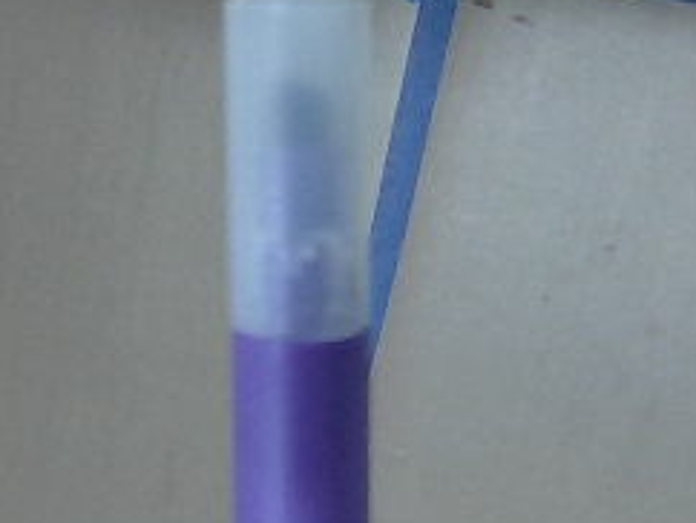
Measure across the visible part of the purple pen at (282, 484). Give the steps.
Real span ≈ 1.5 cm
Edge pixels: (237, 484), (366, 484)
Apparent span = 366 − 237 = 129 px
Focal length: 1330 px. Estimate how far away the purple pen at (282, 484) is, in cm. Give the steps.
Depth = focal length × real span ÷ apparent span = 1330 × 1.5 ÷ 129 = 15.5 cm
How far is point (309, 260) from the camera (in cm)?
14.4
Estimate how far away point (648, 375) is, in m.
0.401
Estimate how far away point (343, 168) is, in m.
0.146
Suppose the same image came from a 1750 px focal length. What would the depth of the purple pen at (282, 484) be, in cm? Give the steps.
Depth = focal length × real span ÷ apparent span = 1750 × 1.5 ÷ 129 = 20.3 cm
